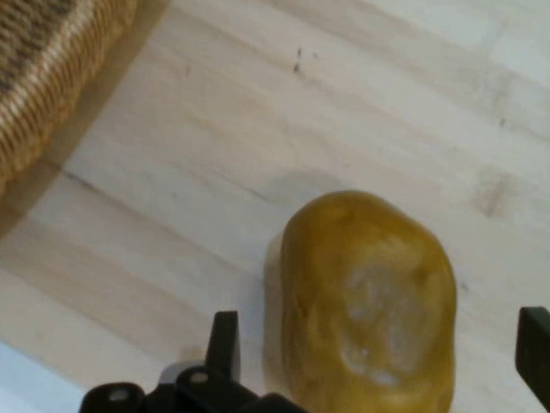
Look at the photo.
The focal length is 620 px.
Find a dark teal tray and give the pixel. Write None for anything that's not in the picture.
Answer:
None
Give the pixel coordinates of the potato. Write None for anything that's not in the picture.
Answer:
368,308
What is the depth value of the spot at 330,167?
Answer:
Approximately 27.2 centimetres
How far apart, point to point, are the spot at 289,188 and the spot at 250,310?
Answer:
Approximately 5.5 centimetres
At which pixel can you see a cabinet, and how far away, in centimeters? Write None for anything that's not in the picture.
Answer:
None
